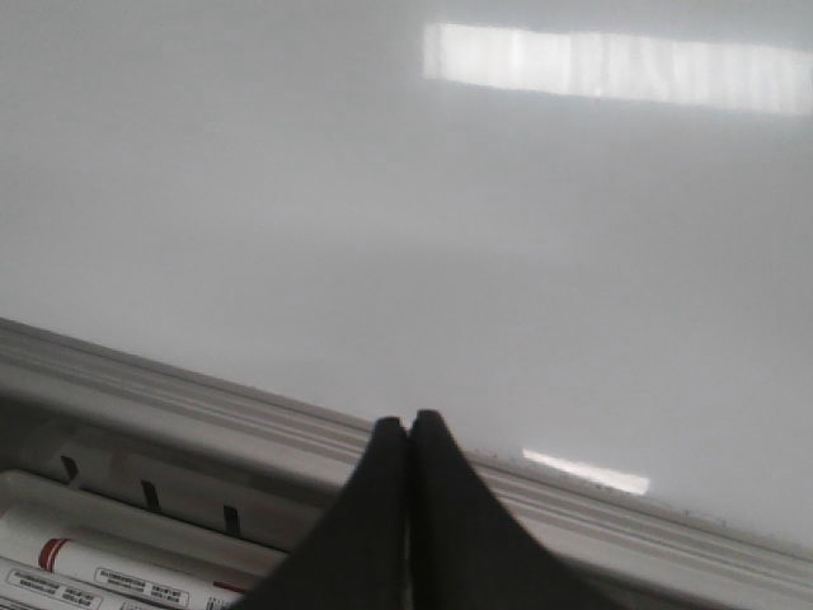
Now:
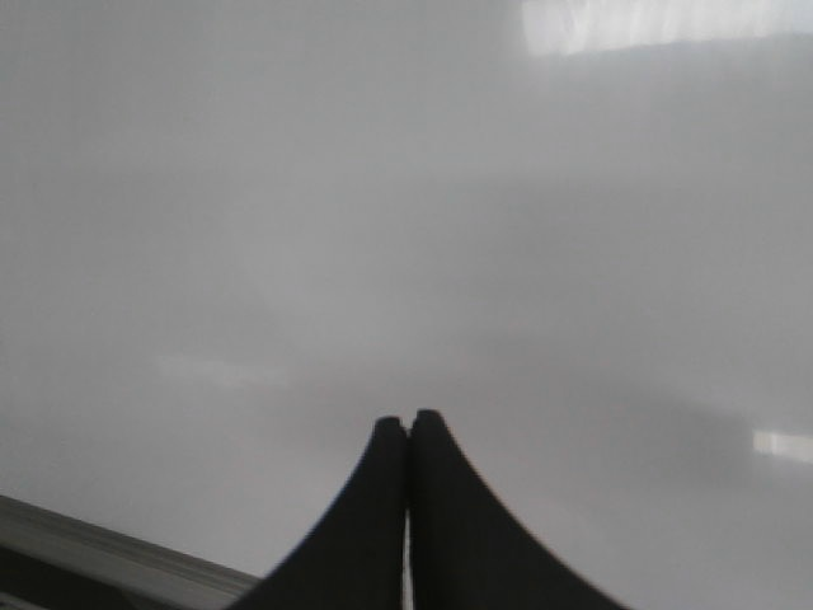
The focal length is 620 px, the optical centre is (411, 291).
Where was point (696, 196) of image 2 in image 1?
out of view
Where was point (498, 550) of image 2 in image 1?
on the gripper
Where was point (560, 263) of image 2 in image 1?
out of view
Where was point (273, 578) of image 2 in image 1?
on the gripper
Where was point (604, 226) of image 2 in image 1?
out of view
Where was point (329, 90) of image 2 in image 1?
out of view
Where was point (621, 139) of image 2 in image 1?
out of view
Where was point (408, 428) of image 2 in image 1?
on the gripper
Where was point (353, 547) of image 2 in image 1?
on the gripper
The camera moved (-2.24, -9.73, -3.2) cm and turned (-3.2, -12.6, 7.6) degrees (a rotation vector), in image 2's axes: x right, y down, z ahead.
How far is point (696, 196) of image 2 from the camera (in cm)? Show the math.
Same point in image 1: out of view, so can't triangulate
Depth by eye ≈ 19.7 cm
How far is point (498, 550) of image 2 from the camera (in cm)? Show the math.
Same point in image 1: it moves with the camera, so can't triangulate
Depth by eye ≈ 7.2 cm
